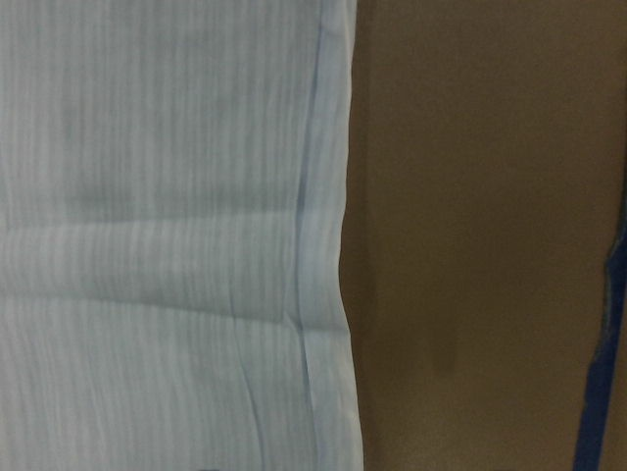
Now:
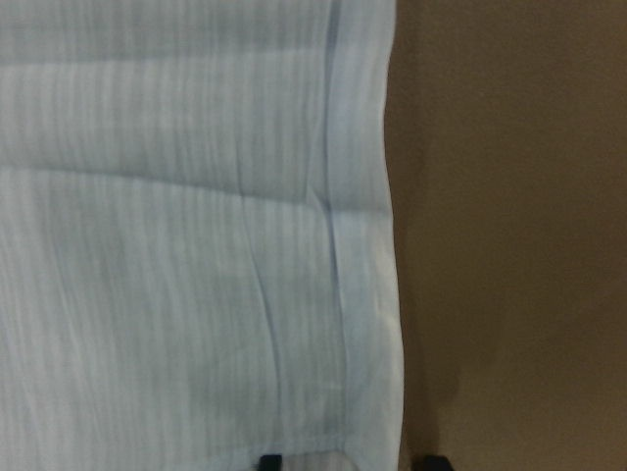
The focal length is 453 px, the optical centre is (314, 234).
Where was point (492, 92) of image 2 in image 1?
[421, 242]
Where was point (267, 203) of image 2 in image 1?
[253, 324]
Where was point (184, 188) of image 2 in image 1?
[190, 313]
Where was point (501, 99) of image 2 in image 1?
[428, 247]
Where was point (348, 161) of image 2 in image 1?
[314, 294]
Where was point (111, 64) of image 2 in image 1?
[137, 224]
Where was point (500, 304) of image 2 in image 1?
[437, 401]
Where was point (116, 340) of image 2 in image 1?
[134, 429]
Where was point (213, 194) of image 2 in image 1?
[211, 318]
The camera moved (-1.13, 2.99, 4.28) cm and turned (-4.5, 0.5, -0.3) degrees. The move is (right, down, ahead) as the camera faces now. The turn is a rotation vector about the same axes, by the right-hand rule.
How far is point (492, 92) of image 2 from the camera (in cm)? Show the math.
Same point in image 1: (421, 242)
Lens distortion: small
Without the rotation = (421, 242) rotated by (4.5, -0.5, 0.3) degrees = (417, 207)
Parallax in y = 207 − 92 = 115 px
Pixels from centre = 207 − 234 = -27 px
Depth = (focal length × move down − pixels from centre × move ahead) ÷ parallax = (453 × 2.99 − (-27) × 4.28) ÷ 115 = (1354.47 − (-115.56)) ÷ 115 = 1470.03 ÷ 115 = 12.8 cm
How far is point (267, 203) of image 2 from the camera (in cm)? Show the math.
Same point in image 1: (253, 324)
Lens distortion: small
Without the rotation = (253, 324) rotated by (4.5, -0.5, 0.3) degrees = (249, 287)
Parallax in y = 287 − 203 = 84 px
Pixels from centre = 287 − 234 = 53 px
Depth = (focal length × move down − pixels from centre × move ahead) ÷ parallax = (453 × 2.99 − 53 × 4.28) ÷ 84 = (1354.47 − 226.84) ÷ 84 = 1127.63 ÷ 84 = 13.4 cm
